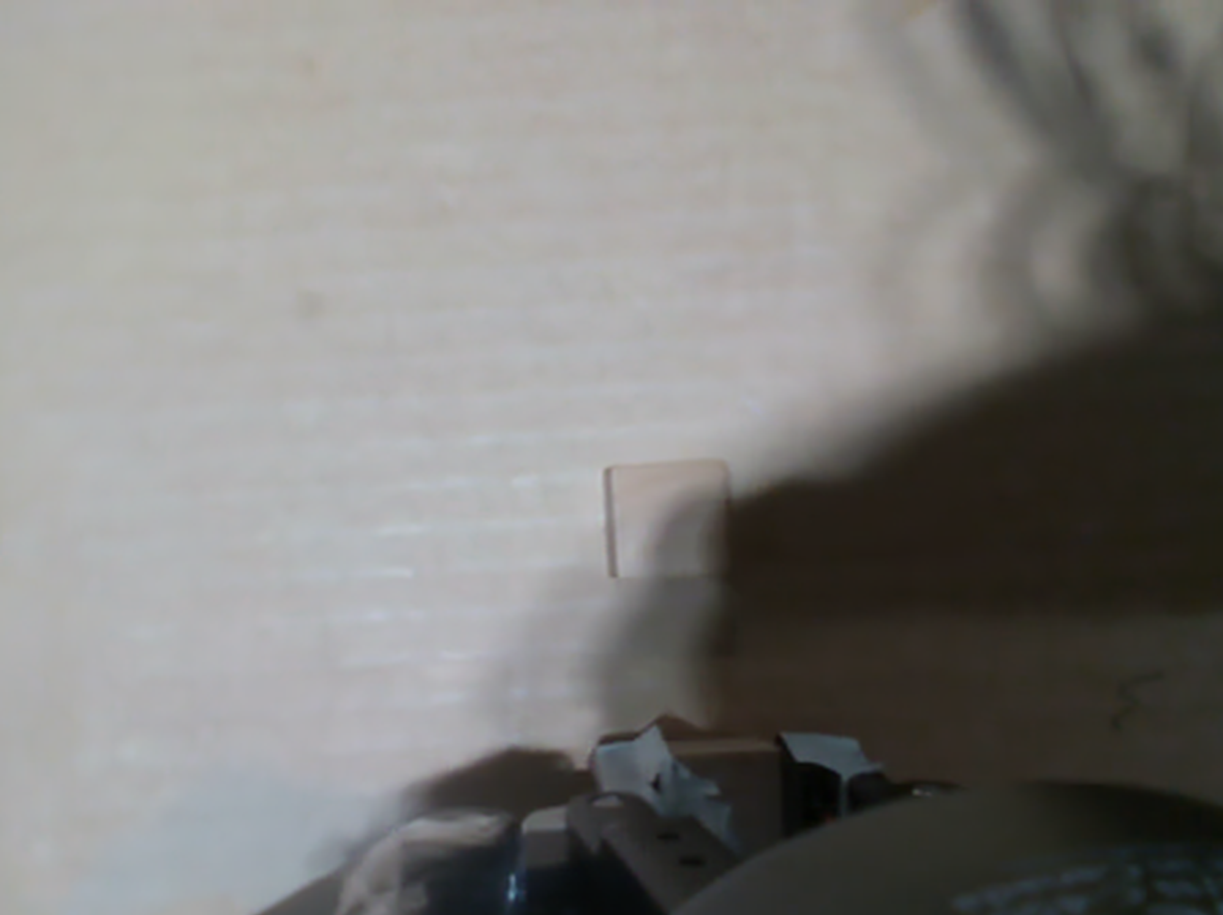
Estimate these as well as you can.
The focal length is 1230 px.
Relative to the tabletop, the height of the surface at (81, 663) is 0.000 meters.
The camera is 0.224 meters above the tabletop.
